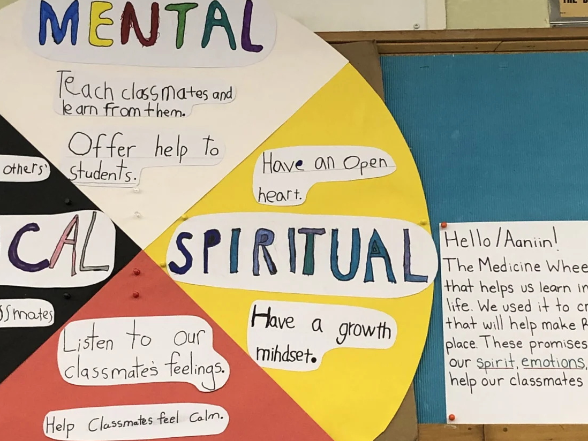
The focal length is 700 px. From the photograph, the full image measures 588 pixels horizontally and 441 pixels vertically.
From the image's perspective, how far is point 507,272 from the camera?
1190 millimetres

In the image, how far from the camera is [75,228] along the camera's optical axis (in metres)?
1.20

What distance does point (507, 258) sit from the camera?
119cm

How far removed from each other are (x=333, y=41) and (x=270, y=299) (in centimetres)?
49

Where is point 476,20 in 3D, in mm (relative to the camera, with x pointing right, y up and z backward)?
(349, 383, -1333)

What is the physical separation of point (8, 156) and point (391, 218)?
0.68 m

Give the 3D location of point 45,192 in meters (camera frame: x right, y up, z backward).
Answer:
(-0.43, 0.05, -1.22)

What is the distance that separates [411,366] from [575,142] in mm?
498

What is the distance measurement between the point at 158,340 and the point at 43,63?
541 millimetres

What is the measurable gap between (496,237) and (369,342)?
289 mm

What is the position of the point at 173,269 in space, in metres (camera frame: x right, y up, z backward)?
(-0.21, -0.08, -1.19)

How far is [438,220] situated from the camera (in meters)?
1.22

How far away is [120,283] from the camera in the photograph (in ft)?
3.90

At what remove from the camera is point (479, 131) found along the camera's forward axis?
4.10 ft

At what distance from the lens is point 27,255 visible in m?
1.20

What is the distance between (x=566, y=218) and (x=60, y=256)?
88 cm

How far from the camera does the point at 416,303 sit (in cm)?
118

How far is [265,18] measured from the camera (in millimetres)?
1277
